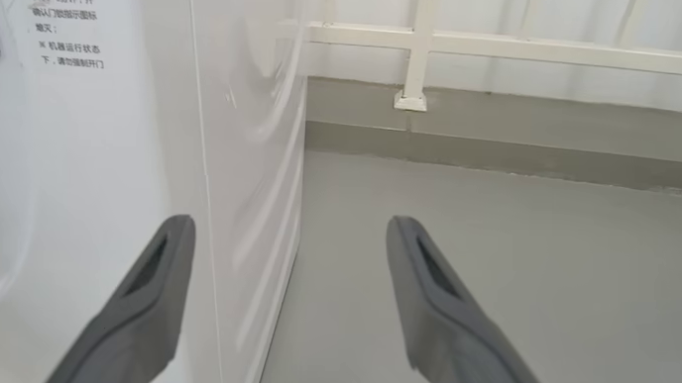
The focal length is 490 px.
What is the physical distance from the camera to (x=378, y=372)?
2.140 ft

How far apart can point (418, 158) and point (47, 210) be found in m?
0.96

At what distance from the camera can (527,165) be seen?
1115mm

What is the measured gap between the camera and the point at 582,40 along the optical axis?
1186 millimetres

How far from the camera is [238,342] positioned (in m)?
0.44

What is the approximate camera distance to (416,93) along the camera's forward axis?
3.941 feet

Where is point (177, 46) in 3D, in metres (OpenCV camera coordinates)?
(-0.079, -0.070, 0.225)

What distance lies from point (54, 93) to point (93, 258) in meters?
0.10

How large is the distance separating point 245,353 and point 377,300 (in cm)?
31.8

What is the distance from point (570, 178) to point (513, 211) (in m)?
0.21

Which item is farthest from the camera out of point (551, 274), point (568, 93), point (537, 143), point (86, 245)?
point (568, 93)

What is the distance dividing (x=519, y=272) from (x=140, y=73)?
2.559 ft

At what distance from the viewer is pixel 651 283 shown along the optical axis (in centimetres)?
85.7

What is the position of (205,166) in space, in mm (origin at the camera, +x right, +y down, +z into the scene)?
(-82, -15, 286)

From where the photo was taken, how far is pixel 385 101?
1.24m

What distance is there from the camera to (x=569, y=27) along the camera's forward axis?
46.26 inches

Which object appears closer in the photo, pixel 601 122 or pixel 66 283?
pixel 66 283

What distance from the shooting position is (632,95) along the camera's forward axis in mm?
1294

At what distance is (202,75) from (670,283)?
0.89 meters

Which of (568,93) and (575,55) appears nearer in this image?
(575,55)

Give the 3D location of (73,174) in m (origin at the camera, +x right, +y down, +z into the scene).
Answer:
(-0.136, -0.009, 0.231)

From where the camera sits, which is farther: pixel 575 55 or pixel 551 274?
pixel 575 55

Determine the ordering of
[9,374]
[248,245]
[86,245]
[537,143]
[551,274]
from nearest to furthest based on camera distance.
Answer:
[86,245]
[9,374]
[248,245]
[551,274]
[537,143]
